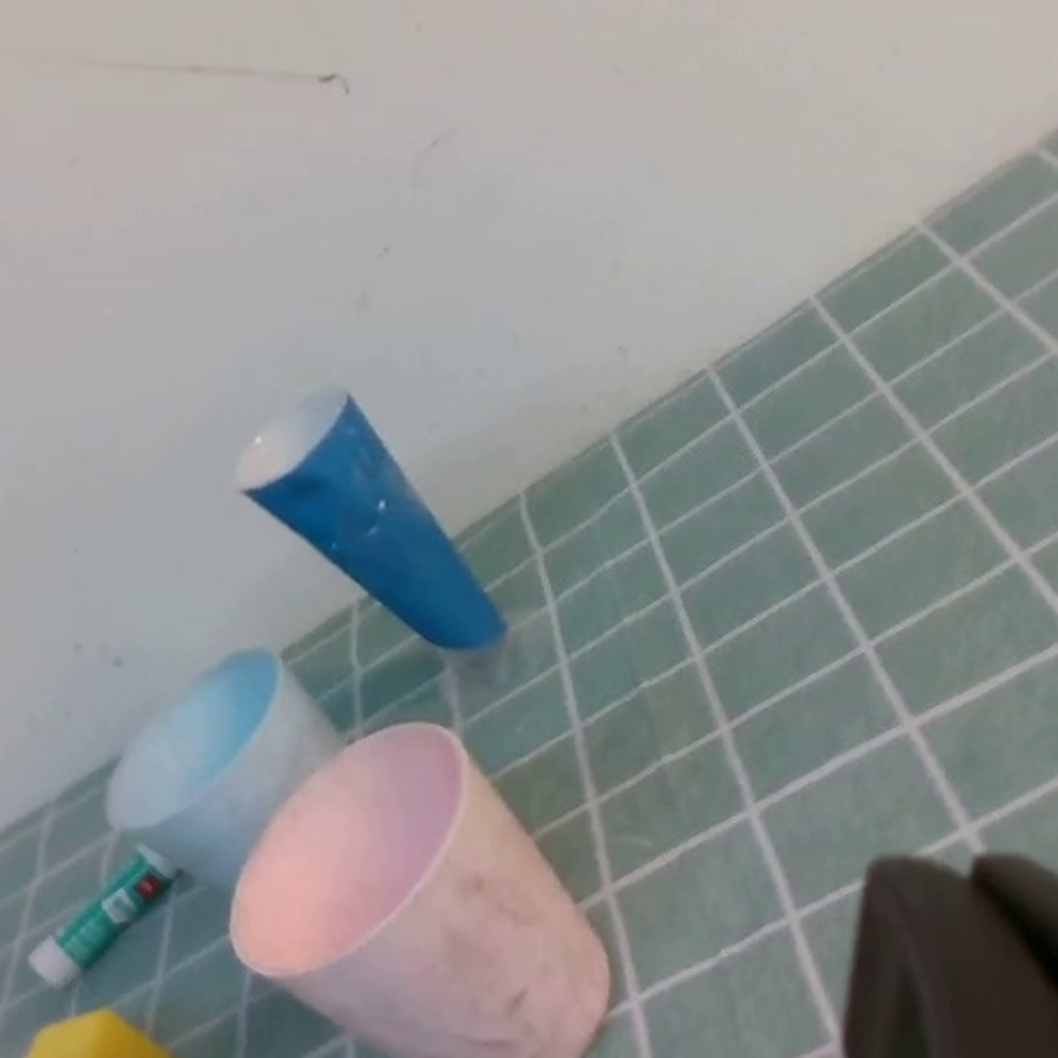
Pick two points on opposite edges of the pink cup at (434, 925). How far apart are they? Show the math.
Physical span ≈ 6.4 cm
Edge pixels: (318, 1010), (536, 852)
Apparent span = √((536 - 318)² + (1010 - 852)²) = 269 px
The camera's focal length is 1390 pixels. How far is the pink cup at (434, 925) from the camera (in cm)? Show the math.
Depth = focal length · physical span / apparent span = 1390 · 6.4 / 269 = 33.1 cm
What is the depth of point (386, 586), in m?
0.458
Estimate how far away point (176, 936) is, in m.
0.483
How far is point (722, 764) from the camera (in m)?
0.388
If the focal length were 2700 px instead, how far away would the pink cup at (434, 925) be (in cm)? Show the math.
Depth = focal length · physical span / apparent span = 2700 · 6.4 / 269 = 64.2 cm
